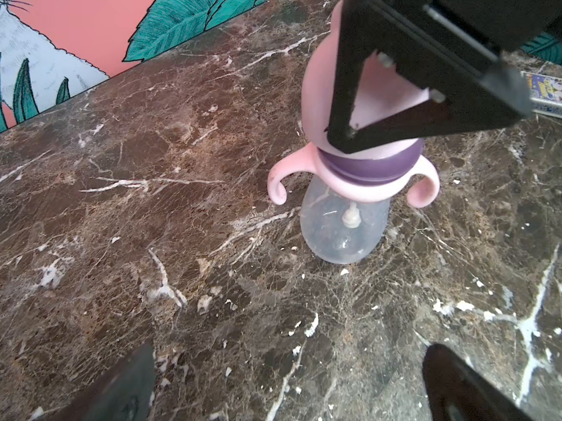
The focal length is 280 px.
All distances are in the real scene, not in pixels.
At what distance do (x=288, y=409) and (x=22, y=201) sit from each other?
0.356m

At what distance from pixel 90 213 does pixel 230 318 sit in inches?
7.78

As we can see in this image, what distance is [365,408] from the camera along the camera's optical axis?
0.221m

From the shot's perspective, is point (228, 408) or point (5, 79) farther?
point (5, 79)

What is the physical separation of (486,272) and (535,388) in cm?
9.0

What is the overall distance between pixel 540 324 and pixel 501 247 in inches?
2.74

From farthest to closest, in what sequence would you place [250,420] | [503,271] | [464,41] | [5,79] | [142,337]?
[5,79]
[503,271]
[142,337]
[250,420]
[464,41]

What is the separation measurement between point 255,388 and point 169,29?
546 mm

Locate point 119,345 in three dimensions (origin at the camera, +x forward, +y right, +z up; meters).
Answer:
(0.247, -0.141, -0.110)

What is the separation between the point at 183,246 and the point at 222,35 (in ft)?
1.264

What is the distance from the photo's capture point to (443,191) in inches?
12.45

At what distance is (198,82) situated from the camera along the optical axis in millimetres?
423

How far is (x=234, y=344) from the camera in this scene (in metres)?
0.245

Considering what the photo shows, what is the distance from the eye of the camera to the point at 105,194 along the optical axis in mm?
325

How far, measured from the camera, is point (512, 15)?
2.54 inches

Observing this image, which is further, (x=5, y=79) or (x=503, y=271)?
(x=5, y=79)

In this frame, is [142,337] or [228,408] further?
[142,337]

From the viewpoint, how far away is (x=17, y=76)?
1.269 feet

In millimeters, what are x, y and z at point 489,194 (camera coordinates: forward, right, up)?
(313, 239, 18)

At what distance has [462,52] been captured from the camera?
74mm

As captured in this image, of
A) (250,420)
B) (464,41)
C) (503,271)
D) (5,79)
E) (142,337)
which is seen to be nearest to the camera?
(464,41)

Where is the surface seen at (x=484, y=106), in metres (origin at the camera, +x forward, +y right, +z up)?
(0.083, 0.063, 0.030)

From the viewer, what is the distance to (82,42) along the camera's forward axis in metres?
0.416
